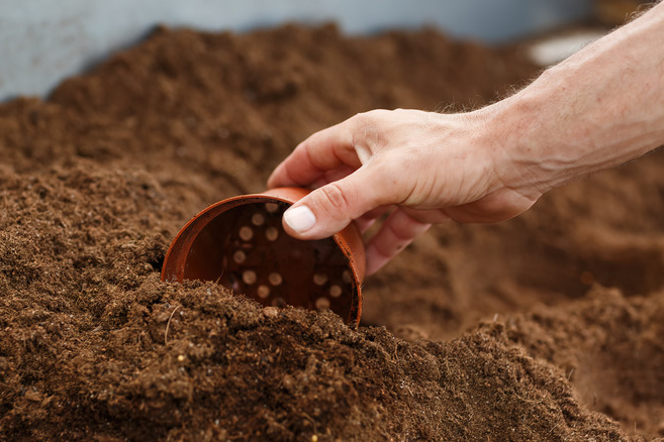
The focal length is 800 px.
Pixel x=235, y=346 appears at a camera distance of 34 cm.
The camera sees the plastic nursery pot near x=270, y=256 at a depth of 43 cm.
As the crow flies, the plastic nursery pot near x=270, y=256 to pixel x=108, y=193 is 9 cm.
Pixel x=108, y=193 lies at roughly 43 cm from the camera.
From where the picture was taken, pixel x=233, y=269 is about 43 cm away.
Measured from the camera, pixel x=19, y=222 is 40 cm away.
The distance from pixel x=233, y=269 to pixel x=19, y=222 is 11 cm.
